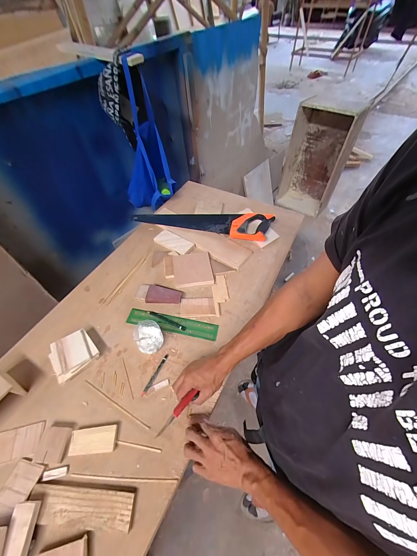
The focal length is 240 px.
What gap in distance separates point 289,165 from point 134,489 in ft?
7.472

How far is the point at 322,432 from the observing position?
273 millimetres

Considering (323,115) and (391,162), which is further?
(323,115)

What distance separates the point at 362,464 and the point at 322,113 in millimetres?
2075

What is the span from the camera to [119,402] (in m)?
0.537

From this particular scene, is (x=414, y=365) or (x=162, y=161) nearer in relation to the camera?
(x=414, y=365)

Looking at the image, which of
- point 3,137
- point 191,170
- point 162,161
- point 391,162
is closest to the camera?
point 391,162

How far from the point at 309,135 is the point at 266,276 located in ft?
5.536

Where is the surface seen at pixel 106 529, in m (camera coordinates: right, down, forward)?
(-0.176, 0.435, 0.410)

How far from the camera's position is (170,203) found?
95.6cm

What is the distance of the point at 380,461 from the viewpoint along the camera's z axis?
0.633 feet

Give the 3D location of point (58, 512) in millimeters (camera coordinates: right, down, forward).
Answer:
(-266, 417, 421)

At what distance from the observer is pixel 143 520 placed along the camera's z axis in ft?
1.392

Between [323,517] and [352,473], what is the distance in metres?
0.152

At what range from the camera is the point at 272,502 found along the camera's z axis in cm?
35.9

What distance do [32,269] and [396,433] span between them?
1116mm

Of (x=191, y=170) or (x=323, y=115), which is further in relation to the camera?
(x=323, y=115)

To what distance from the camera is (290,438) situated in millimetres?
328

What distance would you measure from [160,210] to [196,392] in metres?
0.682

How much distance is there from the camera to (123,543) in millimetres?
406

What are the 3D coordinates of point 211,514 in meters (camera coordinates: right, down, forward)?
(0.012, 1.018, 1.018)

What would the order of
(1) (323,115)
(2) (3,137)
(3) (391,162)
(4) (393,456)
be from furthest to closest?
1. (1) (323,115)
2. (2) (3,137)
3. (3) (391,162)
4. (4) (393,456)

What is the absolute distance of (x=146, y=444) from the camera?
490 millimetres
